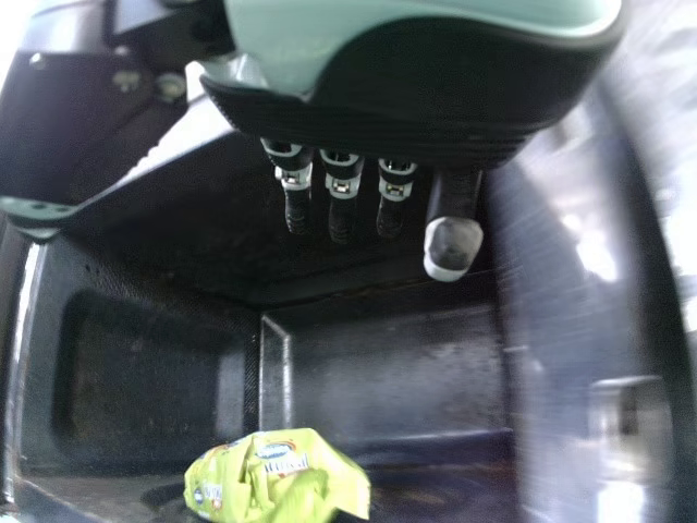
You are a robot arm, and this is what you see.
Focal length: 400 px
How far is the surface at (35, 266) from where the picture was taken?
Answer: approx. 208 mm
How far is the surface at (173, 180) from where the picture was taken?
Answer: approx. 208 mm
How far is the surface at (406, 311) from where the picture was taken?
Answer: approx. 342 mm
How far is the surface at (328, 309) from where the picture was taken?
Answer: approx. 371 mm
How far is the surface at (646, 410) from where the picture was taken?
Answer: approx. 66 mm
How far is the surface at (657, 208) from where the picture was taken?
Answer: approx. 73 mm
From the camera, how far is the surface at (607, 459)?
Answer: approx. 68 mm
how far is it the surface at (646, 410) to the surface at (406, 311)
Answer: approx. 279 mm
